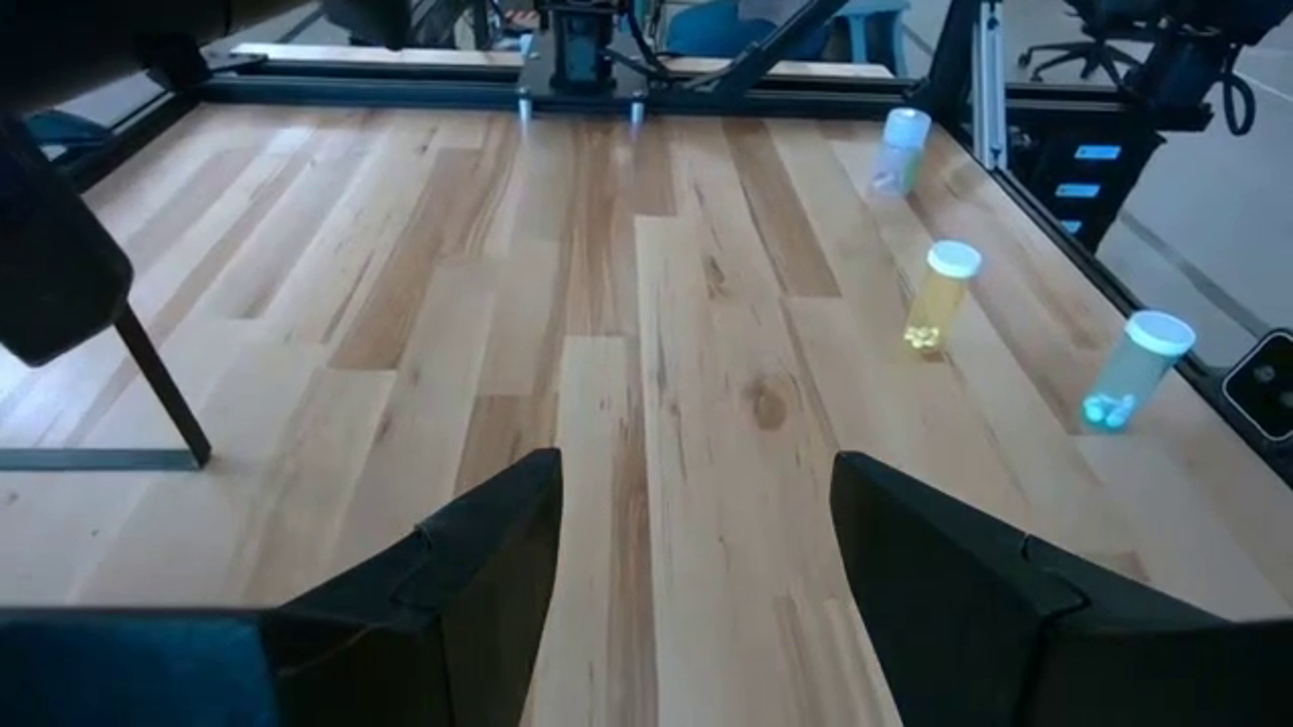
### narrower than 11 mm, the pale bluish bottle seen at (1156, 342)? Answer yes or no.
no

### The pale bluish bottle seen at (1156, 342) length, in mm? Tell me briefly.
I'd say 65 mm.

